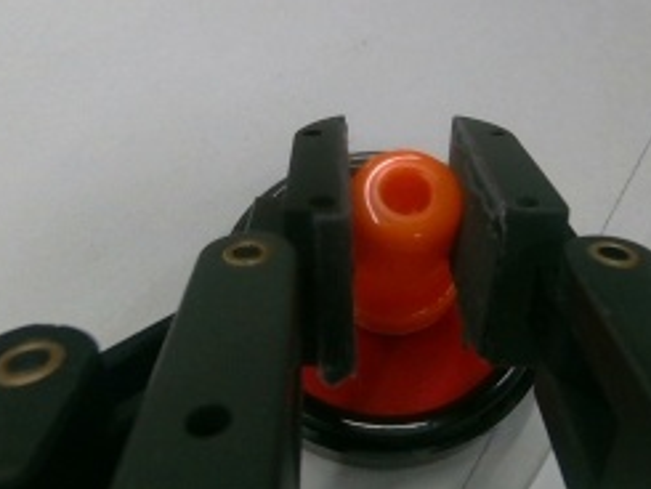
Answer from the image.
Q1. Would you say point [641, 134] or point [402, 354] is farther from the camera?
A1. Point [641, 134].

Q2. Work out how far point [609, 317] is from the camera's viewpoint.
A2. 5.9 cm.

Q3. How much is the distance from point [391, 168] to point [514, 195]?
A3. 2.4 cm.

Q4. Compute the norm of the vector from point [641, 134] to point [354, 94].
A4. 7.9 cm.

